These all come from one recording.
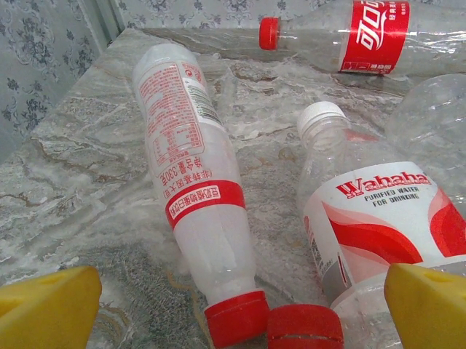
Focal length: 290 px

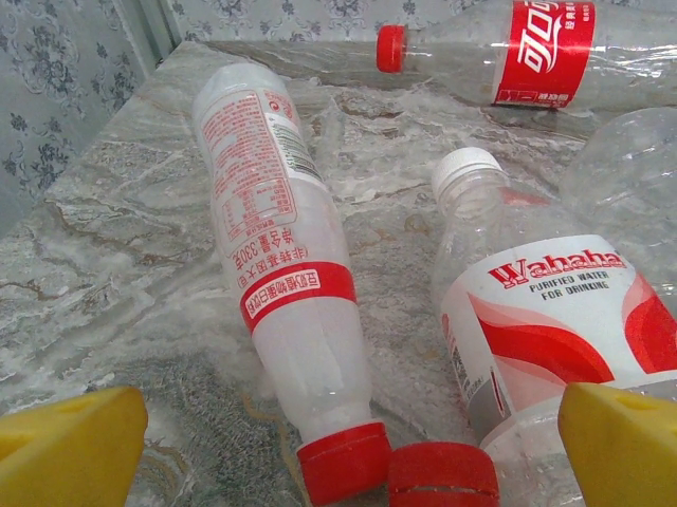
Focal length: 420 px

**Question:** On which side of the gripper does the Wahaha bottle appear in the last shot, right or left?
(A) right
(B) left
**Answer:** A

